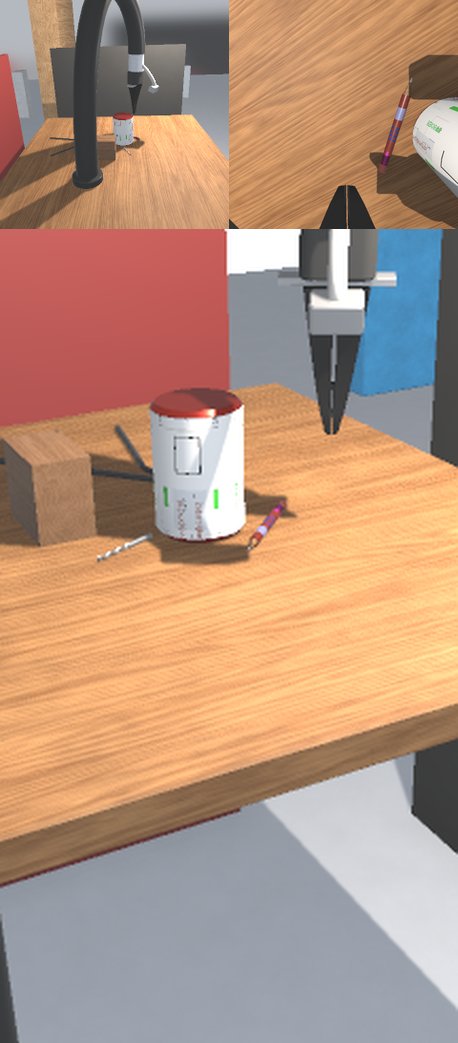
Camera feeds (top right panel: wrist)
How far forward must the end effector still travel before its fingertips draw even with the pen seen at <395, 128>?
[a] 0.040 meters [b] 0.072 meters [c] 0.232 meters [d] 0.129 meters
b
Must the jaws be moved left so they line up with the pen seen at <395, 128>?
[a] Yes [b] No
b
What vertical offset, in the gripper frame, lies between the pen seen at <395, 128> and the gripper's approach axis? (Unit: m)
0.019 meters up
